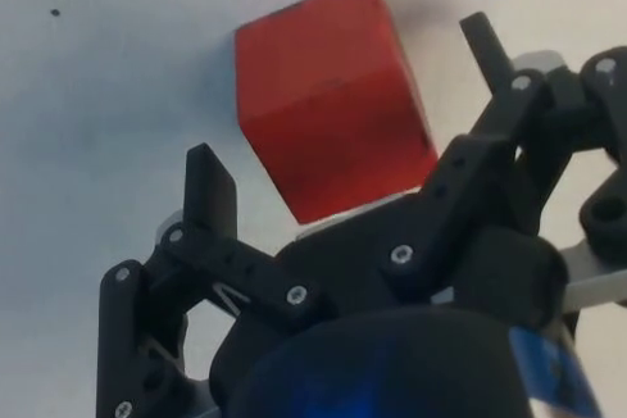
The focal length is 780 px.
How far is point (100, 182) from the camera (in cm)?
30.7
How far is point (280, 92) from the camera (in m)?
0.23
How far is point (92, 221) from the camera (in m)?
0.32
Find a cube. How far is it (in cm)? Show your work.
Pixel: (334, 99)
Edges: (242, 131), (411, 72)
Size in the image = √((411 − 242)² + (131 − 72)²) = 179 px
True size ≈ 5.0 cm
Distance = focal length × true size ÷ size in the image = 780 × 5.0 ÷ 179 = 21.8 cm
